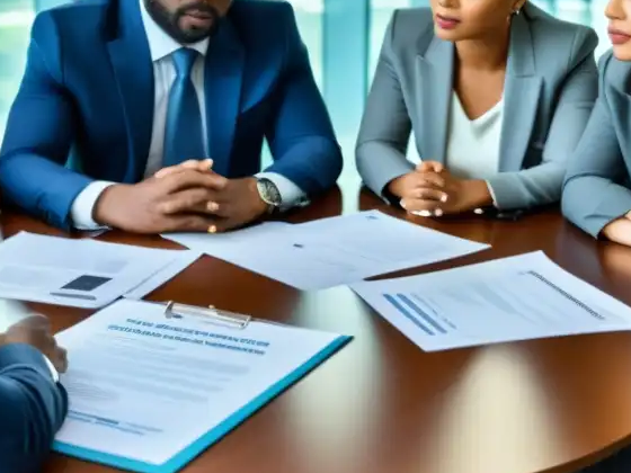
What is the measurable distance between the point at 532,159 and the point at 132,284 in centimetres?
117

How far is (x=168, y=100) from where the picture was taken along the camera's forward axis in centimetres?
267

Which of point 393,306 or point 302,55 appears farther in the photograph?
point 302,55

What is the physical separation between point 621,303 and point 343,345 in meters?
0.51

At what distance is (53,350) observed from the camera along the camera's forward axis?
4.94ft

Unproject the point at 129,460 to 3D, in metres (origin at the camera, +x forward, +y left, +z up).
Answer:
(1.32, 0.21, -0.26)

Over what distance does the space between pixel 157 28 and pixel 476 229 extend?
914 millimetres

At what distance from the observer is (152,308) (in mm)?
1775

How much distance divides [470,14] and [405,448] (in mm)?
1484

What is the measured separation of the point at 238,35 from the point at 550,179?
83 cm

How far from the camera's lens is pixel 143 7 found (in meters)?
2.67

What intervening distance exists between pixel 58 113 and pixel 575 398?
4.90 ft

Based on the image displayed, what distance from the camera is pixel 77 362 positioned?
1.56 meters

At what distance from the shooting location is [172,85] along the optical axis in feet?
8.75

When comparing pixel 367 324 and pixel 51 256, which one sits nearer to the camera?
pixel 367 324

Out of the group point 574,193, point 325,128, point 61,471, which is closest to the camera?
point 61,471

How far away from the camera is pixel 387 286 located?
1.92 m

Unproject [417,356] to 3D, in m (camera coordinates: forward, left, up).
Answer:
(1.64, -0.15, -0.17)

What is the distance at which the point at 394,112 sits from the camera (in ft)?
9.07

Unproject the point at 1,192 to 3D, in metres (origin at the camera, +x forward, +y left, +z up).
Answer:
(2.45, 0.68, 0.10)

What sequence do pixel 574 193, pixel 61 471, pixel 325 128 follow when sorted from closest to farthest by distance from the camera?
pixel 61 471 < pixel 574 193 < pixel 325 128

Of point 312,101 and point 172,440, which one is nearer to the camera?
point 172,440

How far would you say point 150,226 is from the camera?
87.4 inches
